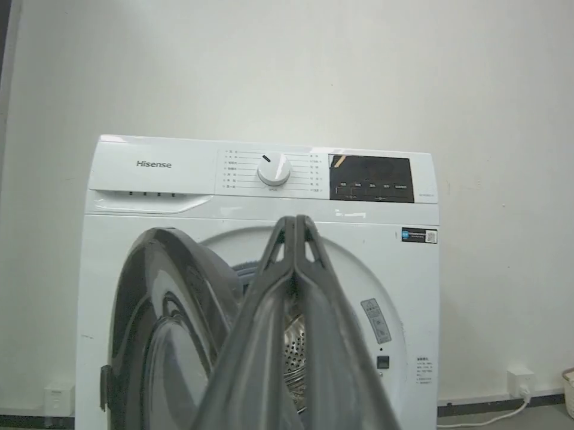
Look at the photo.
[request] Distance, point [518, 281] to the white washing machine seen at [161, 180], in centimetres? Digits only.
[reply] 128.0
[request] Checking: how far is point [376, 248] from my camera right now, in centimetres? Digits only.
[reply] 50.1
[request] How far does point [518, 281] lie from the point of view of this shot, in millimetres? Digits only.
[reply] 1067
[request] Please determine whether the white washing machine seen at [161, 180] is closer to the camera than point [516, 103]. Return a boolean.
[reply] True
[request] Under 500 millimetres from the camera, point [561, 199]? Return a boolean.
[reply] False
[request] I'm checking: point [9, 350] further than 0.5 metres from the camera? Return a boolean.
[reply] True
